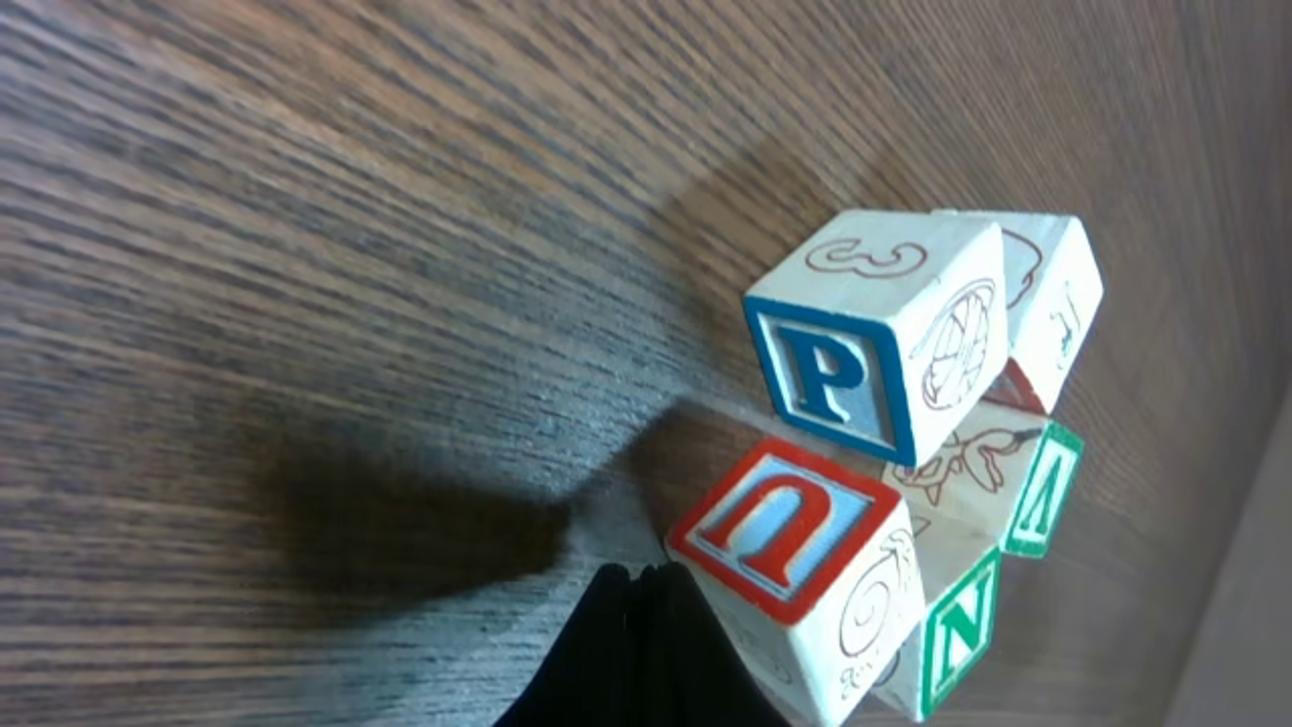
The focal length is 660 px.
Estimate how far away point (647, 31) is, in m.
0.088
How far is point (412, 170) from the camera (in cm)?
7.4
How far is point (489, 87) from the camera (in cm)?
7.7
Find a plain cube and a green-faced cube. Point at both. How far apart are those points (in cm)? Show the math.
Plain cube: at (1052, 271), depth: about 12.0 cm
Green-faced cube: at (994, 483), depth: about 13.8 cm
Offset in the image plane: about 4.2 cm
Depth offset = 13.8 - 12.0 = 1.8 cm
Total distance = sqrt(offset in the image plane^2 + depth offset^2) = sqrt(4.2^2 + 1.8^2) = 4.6 cm
